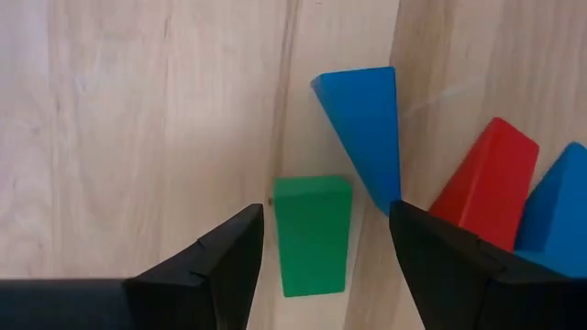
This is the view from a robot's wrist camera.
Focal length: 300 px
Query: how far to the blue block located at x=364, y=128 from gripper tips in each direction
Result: Right 0.5 inches, up 1.3 inches, forward 0.1 inches
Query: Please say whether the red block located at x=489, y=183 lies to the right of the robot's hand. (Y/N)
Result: Y
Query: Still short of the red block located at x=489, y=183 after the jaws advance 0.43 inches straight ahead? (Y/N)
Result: Y
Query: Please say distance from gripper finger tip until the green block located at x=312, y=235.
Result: 0.7 inches
